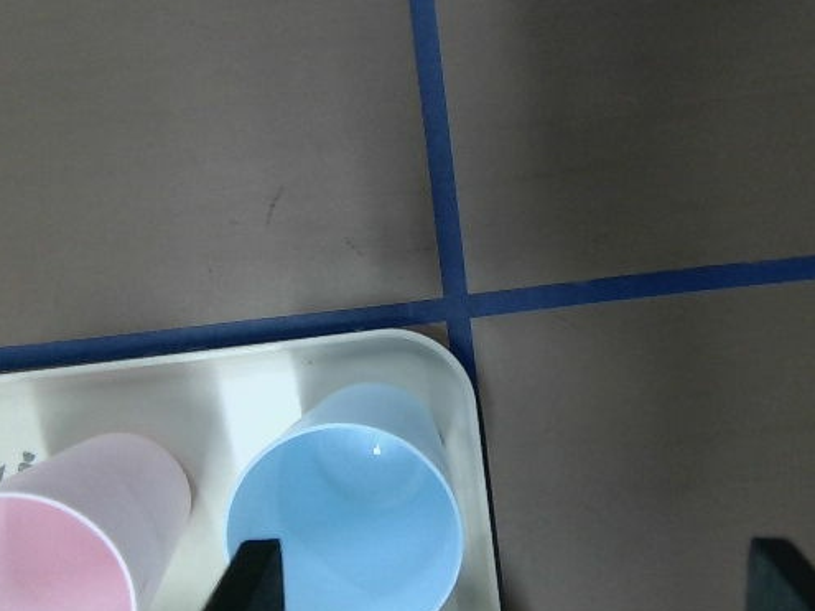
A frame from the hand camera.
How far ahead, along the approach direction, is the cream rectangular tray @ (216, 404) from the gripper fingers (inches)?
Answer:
6.2
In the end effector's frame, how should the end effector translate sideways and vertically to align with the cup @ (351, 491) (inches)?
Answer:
left 2.4, down 2.0
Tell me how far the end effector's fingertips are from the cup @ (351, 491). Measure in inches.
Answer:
7.0
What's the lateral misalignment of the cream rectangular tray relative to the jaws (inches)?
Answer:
left 4.6
